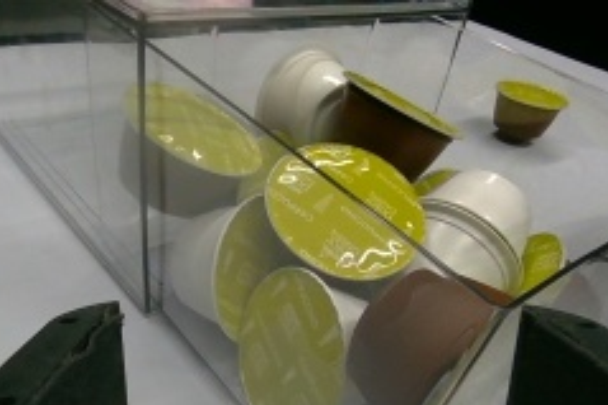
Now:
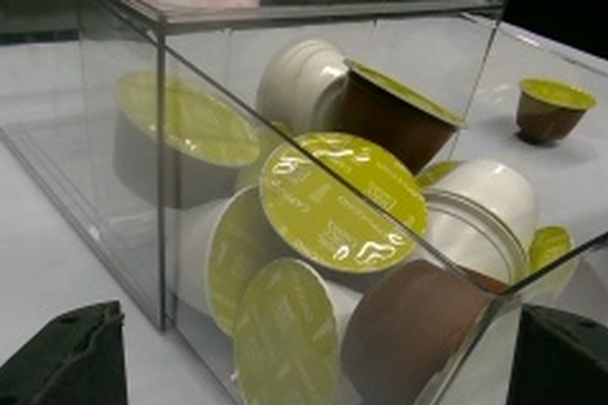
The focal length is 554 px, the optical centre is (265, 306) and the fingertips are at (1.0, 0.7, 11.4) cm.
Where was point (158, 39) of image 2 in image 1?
[139, 36]
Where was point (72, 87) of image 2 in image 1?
[64, 87]
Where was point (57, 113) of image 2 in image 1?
[48, 111]
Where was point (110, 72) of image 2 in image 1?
[101, 72]
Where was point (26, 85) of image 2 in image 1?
[19, 84]
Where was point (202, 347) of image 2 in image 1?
[203, 348]
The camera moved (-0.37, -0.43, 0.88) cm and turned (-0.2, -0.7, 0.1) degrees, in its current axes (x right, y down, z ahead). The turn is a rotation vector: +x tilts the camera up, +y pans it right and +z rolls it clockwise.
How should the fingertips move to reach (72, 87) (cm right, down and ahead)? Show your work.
Match in image 1: (64, 87)
Lens distortion: small
With the camera's turn undone = (64, 87) rotated by (0.2, 0.7, -0.1) degrees = (71, 86)
Parallax in x = 71 - 72 = -1 px, too small to triangulate
Estimated depth ≈ 20.1 cm
Right of the camera = (x - centre x) * depth / focal length = (72 - 265) * 20.1 / 554 = -7.0 cm
Down from the camera = (y - centre y) * depth / focal length = (87 - 306) * 20.1 / 554 = -7.9 cm
From the fingertips = (right, down, depth) - fingertips = (-7.0, -7.9, 20.1) - (1.0, 0.7, 11.4) = (-8.0, -8.6, 8.7) cm
Is that point where the fingertips would close? no
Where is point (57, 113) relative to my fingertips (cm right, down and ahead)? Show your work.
Match in image 1: (48, 111)
Lens distortion: small
With the camera's turn undone = (48, 111) rotated by (0.2, 0.7, -0.1) degrees = (55, 110)
Parallax in y = 110 - 113 = -3 px, too small to triangulate
Estimated depth ≈ 22.3 cm
Right of the camera = (x - centre x) * depth / focal length = (57 - 265) * 22.3 / 554 = -8.4 cm
Down from the camera = (y - centre y) * depth / focal length = (113 - 306) * 22.3 / 554 = -7.8 cm
From the fingertips = (right, down, depth) - fingertips = (-8.4, -7.8, 22.3) - (1.0, 0.7, 11.4) = (-9.4, -8.5, 10.9) cm
Is that point where the fingertips would close? no
